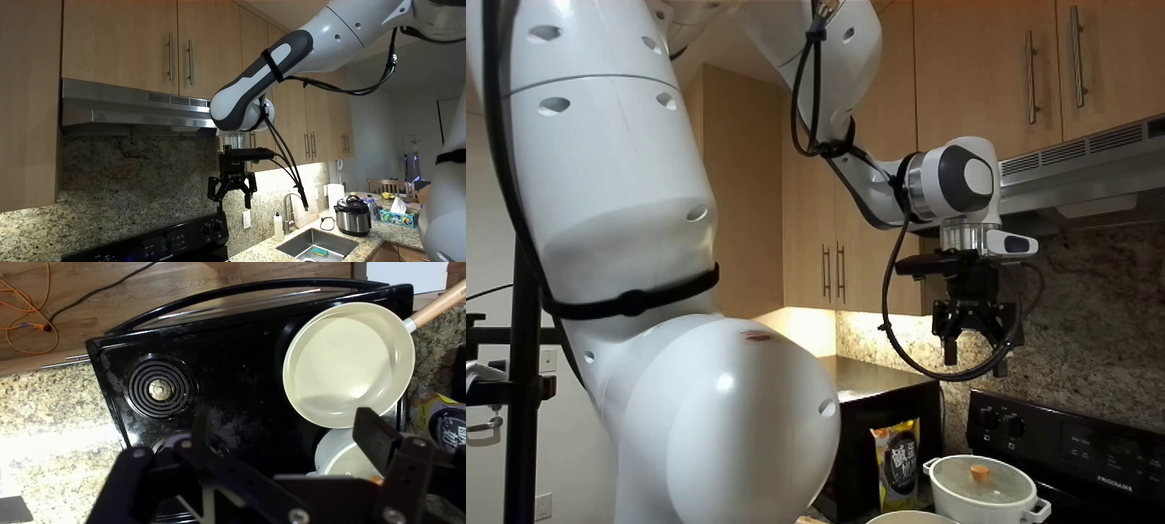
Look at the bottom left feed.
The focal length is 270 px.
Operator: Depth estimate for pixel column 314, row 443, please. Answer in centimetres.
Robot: About 75.2 centimetres.
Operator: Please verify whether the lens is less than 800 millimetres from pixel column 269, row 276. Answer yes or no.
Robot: no
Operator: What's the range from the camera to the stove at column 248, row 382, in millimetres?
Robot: Approximately 682 millimetres.
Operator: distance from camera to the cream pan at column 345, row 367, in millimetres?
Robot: Maybe 664 millimetres.
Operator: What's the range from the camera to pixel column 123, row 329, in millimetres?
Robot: Maybe 666 millimetres.
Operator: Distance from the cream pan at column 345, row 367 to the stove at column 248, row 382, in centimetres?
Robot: Straight line: 24.5 centimetres.
